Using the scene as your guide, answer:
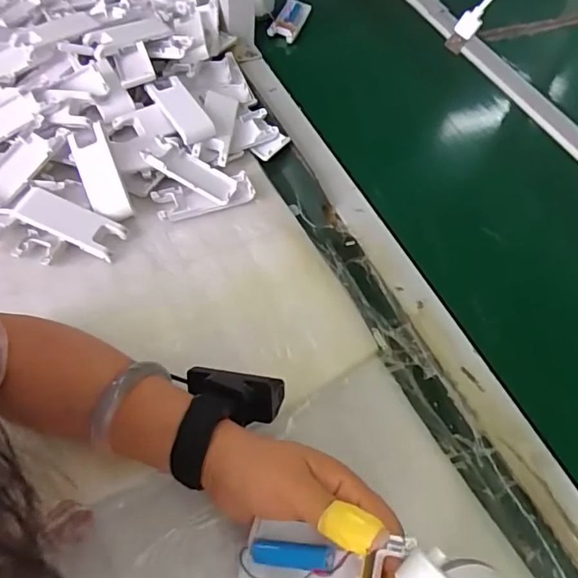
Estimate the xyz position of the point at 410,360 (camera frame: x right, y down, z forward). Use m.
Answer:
(0.112, 0.066, 0.468)

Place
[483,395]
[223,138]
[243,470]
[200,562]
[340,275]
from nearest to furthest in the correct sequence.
[243,470] < [200,562] < [483,395] < [340,275] < [223,138]

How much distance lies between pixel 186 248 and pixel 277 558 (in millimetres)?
303

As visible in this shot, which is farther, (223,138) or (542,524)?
(223,138)

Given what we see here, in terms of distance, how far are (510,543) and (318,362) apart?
201mm

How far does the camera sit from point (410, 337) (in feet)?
1.580

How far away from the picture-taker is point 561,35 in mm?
912

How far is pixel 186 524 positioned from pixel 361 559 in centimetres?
15.5

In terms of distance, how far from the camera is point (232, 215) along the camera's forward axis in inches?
21.11

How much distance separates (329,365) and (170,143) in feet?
0.959

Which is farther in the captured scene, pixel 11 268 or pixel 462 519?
pixel 11 268

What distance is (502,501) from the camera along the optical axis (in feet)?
1.320

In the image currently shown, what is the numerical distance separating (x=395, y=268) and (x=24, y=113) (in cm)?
41.6

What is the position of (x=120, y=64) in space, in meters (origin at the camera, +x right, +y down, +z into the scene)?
(-0.198, -0.264, 0.601)

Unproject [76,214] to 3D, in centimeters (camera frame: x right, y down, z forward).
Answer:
(-21.1, -7.4, 50.6)

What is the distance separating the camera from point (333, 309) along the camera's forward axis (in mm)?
487

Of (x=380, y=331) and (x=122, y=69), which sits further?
(x=122, y=69)

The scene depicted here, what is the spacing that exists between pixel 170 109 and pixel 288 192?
6.23 inches

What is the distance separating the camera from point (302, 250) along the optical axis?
1.714ft

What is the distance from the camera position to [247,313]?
0.478 m

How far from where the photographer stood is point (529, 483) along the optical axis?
411mm

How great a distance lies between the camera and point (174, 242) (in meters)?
0.511

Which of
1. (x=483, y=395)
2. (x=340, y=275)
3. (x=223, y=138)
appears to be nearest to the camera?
(x=483, y=395)
